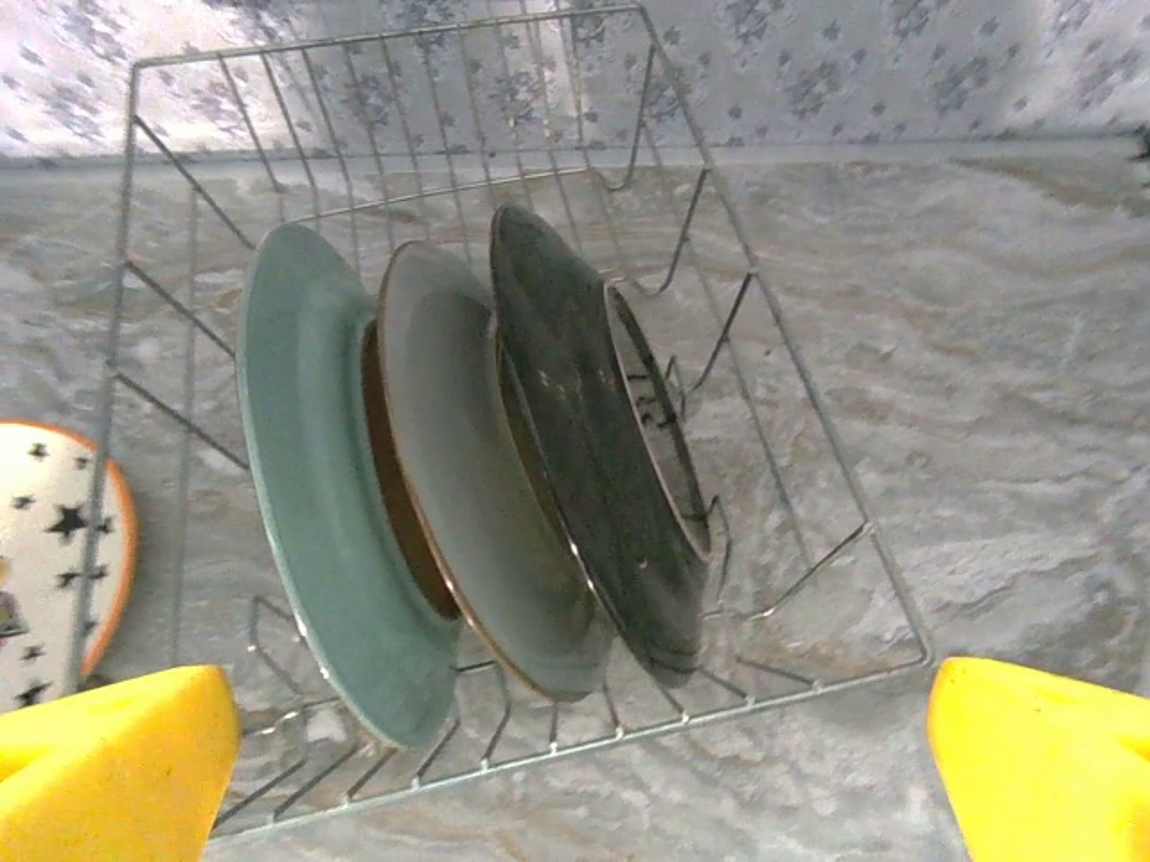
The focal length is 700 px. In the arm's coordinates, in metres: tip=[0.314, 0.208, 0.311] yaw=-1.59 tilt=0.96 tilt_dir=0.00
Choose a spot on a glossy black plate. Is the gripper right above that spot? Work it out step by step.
Glossy black plate: at (583, 467)
Going straight down, the gripper lands at: (605, 795)
Offset right in the picture ≈ -0.003 m
Offset up in the picture ≈ 0.090 m
Picture right, in the arm's axes = (cos(yaw), sin(yaw)) = (cos(-1.59), sin(-1.59)) = (-0.019, -1.000)
Picture up, in the arm's axes = (-sin(yaw), cos(yaw)) = (1.000, -0.019)
Move = offset right * picture right + offset up * picture up = -0.003 * (-0.019, -1.000) + 0.090 * (1.000, -0.019) = (0.090, 0.001) m
Goal = tip + move = (0.314, 0.208) + (0.090, 0.001) = (0.404, 0.209) m
Length of the move = sqrt(0.090^2 + 0.001^2) = 0.090 m
Lined up (within 0.02 m)? 0.090 >= 0.02, so no
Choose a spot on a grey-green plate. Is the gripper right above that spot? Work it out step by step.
Grey-green plate: at (459, 485)
Going straight down, the gripper lands at: (605, 795)
Offset right in the picture ≈ -0.045 m
Offset up in the picture ≈ 0.085 m
Picture right, in the arm's axes = (cos(yaw), sin(yaw)) = (cos(-1.59), sin(-1.59)) = (-0.019, -1.000)
Picture up, in the arm's axes = (-sin(yaw), cos(yaw)) = (1.000, -0.019)
Move = offset right * picture right + offset up * picture up = -0.045 * (-0.019, -1.000) + 0.085 * (1.000, -0.019) = (0.086, 0.043) m
Goal = tip + move = (0.314, 0.208) + (0.086, 0.043) = (0.400, 0.251) m
Length of the move = sqrt(0.086^2 + 0.043^2) = 0.096 m
Lined up (within 0.02 m)? 0.096 >= 0.02, so no
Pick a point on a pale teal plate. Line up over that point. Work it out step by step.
Pale teal plate: at (315, 485)
Going straight down, the gripper lands at: (605, 795)
Offset right in the picture ≈ -0.087 m
Offset up in the picture ≈ 0.079 m
Picture right, in the arm's axes = (cos(yaw), sin(yaw)) = (cos(-1.59), sin(-1.59)) = (-0.019, -1.000)
Picture up, in the arm's axes = (-sin(yaw), cos(yaw)) = (1.000, -0.019)
Move = offset right * picture right + offset up * picture up = -0.087 * (-0.019, -1.000) + 0.079 * (1.000, -0.019) = (0.081, 0.085) m
Goal = tip + move = (0.314, 0.208) + (0.081, 0.085) = (0.395, 0.293) m
Length of the move = sqrt(0.081^2 + 0.085^2) = 0.117 m
Lined up before the move (within 0.02 m)? 0.117 >= 0.02, so no
